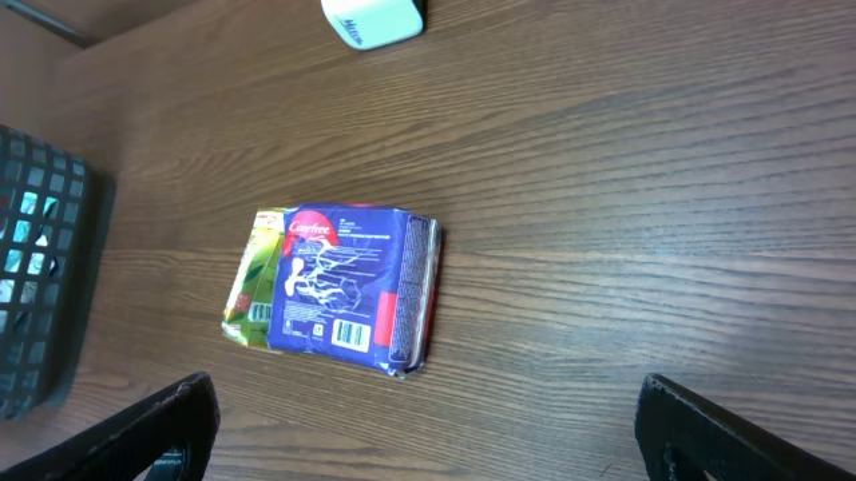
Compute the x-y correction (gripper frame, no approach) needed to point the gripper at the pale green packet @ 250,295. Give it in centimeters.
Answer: Go 15.3 centimeters left and 13.2 centimeters down.
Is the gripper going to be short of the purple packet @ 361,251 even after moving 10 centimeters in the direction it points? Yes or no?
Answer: yes
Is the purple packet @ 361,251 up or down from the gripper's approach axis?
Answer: Go down.
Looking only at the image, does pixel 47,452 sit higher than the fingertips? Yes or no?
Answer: No.
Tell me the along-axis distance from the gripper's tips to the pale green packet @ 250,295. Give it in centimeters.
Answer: 25.1 centimeters along the approach axis.
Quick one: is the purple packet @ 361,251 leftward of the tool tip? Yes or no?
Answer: yes
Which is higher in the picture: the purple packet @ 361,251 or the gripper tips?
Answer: In the picture, the purple packet @ 361,251 appears higher than the gripper tips.
